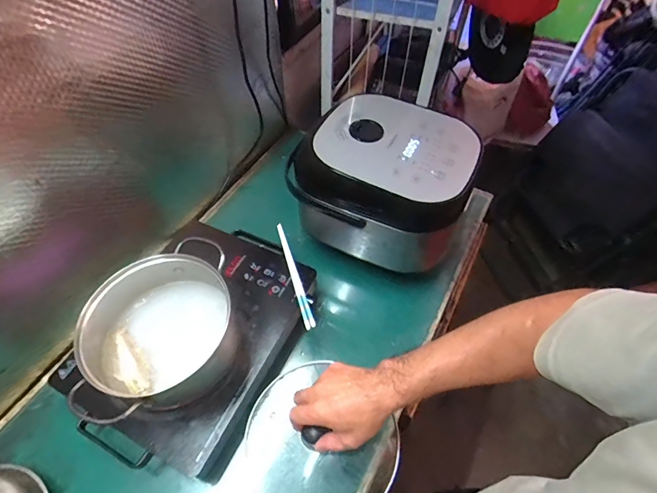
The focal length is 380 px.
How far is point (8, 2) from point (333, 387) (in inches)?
23.89

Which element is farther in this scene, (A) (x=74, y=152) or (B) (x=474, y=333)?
(A) (x=74, y=152)

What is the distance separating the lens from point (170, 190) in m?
0.838

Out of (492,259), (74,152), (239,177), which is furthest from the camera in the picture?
(492,259)

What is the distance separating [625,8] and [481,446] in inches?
85.14

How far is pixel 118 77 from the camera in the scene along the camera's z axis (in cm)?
61.0

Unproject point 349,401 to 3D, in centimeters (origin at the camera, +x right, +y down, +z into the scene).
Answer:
(2.4, 18.1, 44.7)

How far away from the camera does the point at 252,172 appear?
3.488ft

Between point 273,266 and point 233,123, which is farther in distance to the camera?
point 233,123

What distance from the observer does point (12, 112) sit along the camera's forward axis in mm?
494

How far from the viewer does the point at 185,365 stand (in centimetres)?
58.5

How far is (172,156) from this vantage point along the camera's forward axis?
80.5 cm

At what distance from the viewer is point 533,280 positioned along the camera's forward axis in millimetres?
1950

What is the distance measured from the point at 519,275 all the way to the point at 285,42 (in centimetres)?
158.0

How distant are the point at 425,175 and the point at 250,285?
0.376 m

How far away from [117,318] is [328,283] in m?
0.465

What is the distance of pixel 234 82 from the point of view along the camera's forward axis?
846 millimetres

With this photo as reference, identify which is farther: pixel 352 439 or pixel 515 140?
pixel 515 140

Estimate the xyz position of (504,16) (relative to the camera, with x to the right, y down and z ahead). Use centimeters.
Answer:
(44.7, -58.5, 98.0)

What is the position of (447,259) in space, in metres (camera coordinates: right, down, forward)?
(0.250, 0.027, 0.807)

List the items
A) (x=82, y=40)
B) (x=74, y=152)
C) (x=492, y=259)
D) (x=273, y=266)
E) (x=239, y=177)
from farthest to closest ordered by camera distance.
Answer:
(x=492, y=259) > (x=239, y=177) > (x=273, y=266) > (x=74, y=152) > (x=82, y=40)

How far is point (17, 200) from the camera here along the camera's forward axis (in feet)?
1.767

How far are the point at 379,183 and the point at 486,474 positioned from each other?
1.034 m
